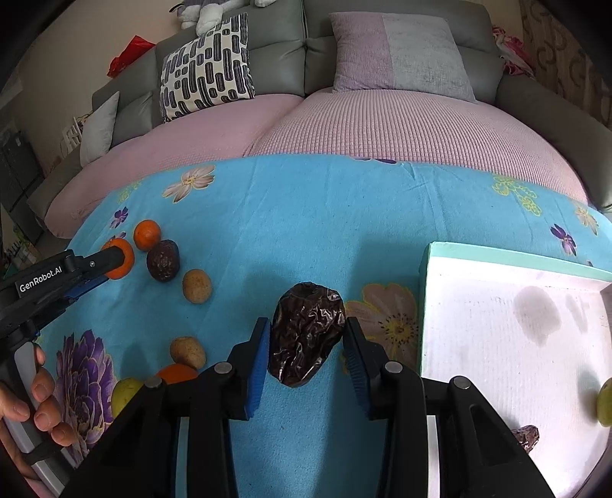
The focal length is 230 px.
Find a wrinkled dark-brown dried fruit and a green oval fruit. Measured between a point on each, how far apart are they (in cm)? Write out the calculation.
Wrinkled dark-brown dried fruit: pixel (309, 315), depth ≈ 10.9 cm
Green oval fruit: pixel (126, 388), depth ≈ 10.3 cm
Offset across the image ≈ 13.1 cm
Depth offset = 10.9 − 10.3 = 0.6 cm
Total distance = √(offset across the image² + depth offset²) = √(13.1² + 0.6²) = 13.1 cm
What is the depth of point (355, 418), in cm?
10.7
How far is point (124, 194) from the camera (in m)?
0.321
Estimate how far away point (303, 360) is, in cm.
10.7
